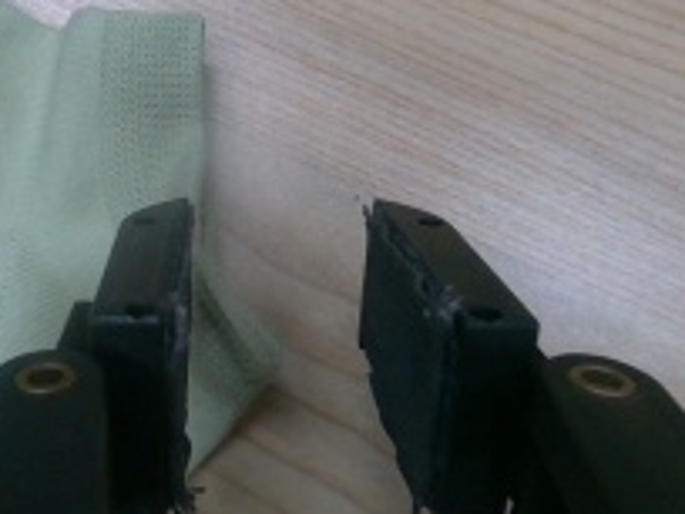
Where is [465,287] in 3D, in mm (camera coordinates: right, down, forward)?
(12, 3, 80)

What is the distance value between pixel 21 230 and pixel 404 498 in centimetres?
7.9

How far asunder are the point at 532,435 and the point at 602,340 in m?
0.067

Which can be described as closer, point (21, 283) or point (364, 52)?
point (21, 283)

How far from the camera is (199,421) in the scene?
4.65 inches

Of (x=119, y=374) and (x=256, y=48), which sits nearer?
(x=119, y=374)

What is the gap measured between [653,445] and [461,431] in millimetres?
18

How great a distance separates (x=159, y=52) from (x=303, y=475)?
79 millimetres

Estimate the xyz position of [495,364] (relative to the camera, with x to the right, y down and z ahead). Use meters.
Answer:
(0.015, 0.011, 0.077)

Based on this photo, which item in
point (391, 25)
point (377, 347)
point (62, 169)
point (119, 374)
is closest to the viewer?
point (119, 374)

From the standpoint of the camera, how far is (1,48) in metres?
0.129

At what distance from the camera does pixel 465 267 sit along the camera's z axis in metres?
0.085

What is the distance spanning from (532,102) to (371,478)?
0.076m

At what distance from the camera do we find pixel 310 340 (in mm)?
128

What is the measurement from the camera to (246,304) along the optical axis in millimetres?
128

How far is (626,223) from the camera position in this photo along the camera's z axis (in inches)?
5.63

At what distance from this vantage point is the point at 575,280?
0.139m

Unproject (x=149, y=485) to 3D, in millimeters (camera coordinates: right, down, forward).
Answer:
(-20, 24, 75)

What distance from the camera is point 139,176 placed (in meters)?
0.126

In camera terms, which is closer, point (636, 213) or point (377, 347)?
point (377, 347)

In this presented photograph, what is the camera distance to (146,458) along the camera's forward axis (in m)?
0.075

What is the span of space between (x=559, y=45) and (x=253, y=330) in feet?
0.268

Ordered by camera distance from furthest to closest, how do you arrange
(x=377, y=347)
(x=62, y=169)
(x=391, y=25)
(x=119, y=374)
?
(x=391, y=25) → (x=62, y=169) → (x=377, y=347) → (x=119, y=374)
